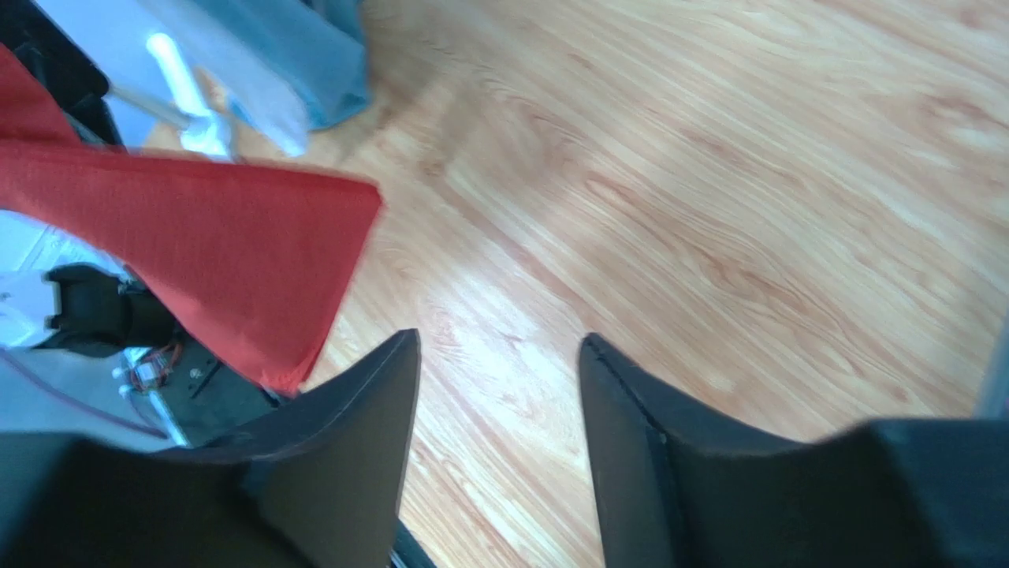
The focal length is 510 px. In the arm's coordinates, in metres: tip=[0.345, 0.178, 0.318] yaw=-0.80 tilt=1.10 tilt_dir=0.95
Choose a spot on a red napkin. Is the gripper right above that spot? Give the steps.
Red napkin: at (236, 235)
Spot straight below the gripper: (620, 366)
Offset right in the image ≈ -0.076 m
Offset up in the image ≈ 0.034 m
Image right, in the arm's axes = (cos(yaw), sin(yaw)) = (cos(-0.80), sin(-0.80)) = (0.697, -0.717)
Image up, in the arm's axes = (-sin(yaw), cos(yaw)) = (0.717, 0.697)
Move = offset right · image right + offset up · image up = -0.076 · (0.697, -0.717) + 0.034 · (0.717, 0.697) = (-0.029, 0.078) m
Target = tip + move = (0.345, 0.178) + (-0.029, 0.078) = (0.316, 0.256) m
Distance to move = √((-0.029)² + 0.078²) = 0.083 m
Lined up (within 0.02 m)? 0.083 ≥ 0.02, so no
